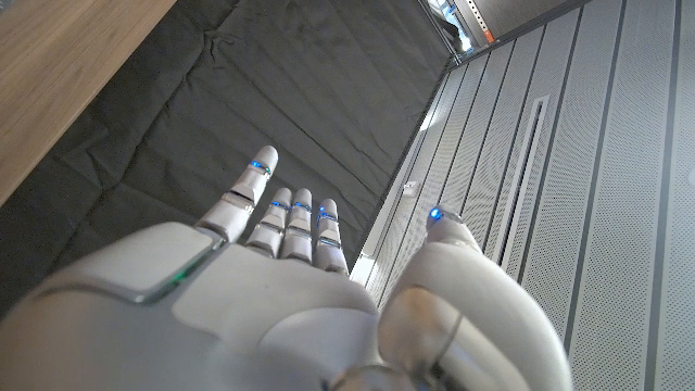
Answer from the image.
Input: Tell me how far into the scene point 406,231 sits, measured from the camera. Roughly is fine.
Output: 190 centimeters
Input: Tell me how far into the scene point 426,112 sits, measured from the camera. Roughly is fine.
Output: 113 centimeters
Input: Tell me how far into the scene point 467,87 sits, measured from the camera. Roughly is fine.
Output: 218 centimeters
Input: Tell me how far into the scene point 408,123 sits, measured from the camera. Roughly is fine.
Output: 108 centimeters
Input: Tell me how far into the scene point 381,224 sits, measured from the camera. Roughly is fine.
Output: 216 centimeters
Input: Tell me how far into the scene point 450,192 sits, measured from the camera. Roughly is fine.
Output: 177 centimeters
